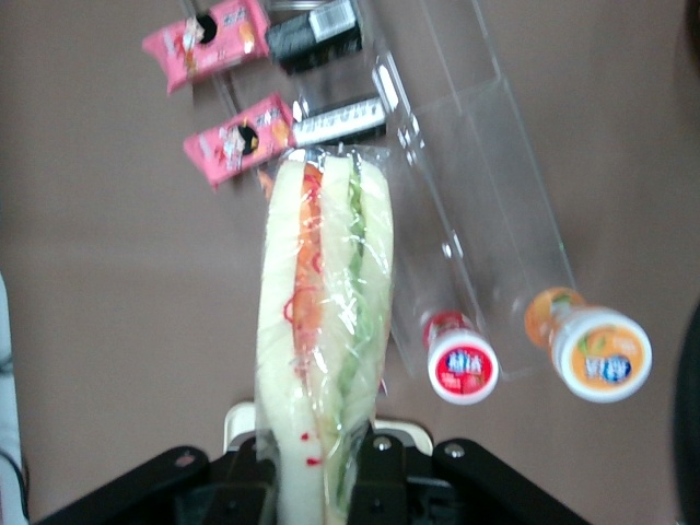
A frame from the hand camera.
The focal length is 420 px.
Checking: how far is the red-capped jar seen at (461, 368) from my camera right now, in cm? Roughly 33.3 cm from the viewpoint.
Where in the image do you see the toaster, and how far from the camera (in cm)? I don't see any toaster in this image.
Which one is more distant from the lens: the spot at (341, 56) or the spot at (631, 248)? That's the spot at (631, 248).
